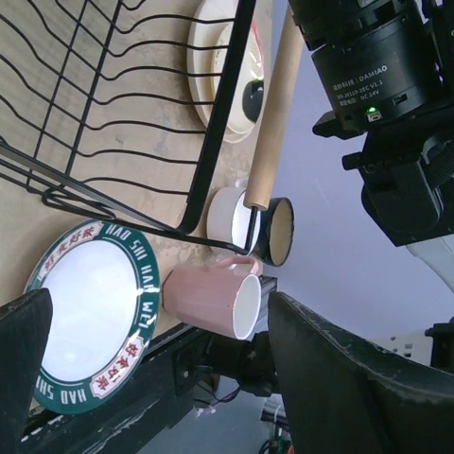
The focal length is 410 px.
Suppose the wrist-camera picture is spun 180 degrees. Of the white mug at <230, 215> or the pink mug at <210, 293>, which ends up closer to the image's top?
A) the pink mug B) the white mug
A
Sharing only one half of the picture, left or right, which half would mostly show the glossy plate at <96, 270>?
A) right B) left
B
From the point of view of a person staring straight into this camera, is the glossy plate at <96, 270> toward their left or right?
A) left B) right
B
